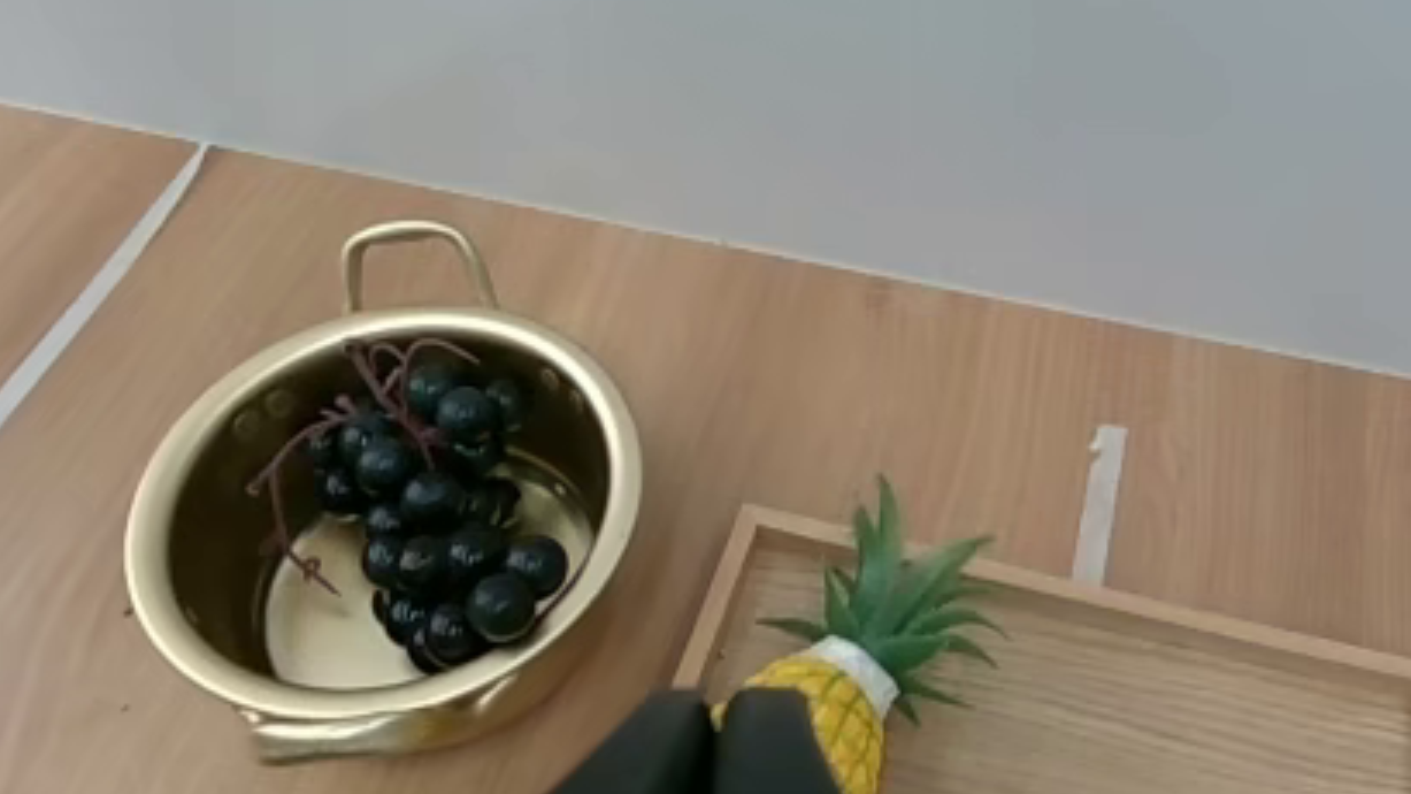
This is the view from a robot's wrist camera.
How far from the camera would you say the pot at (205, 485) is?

around 46.1 centimeters

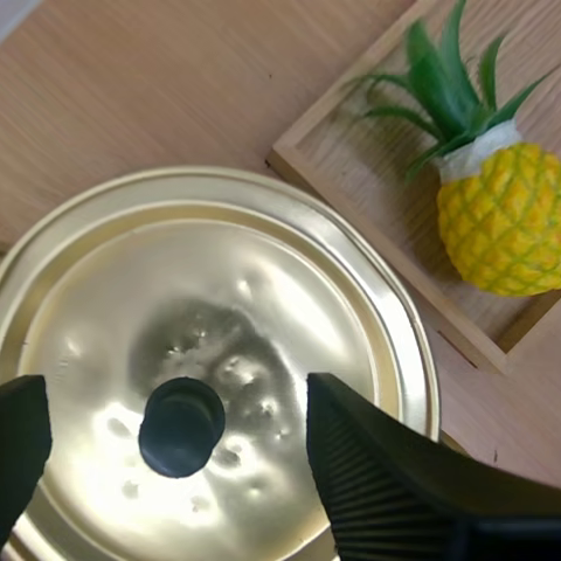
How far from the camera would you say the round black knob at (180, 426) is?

around 13.6 centimeters

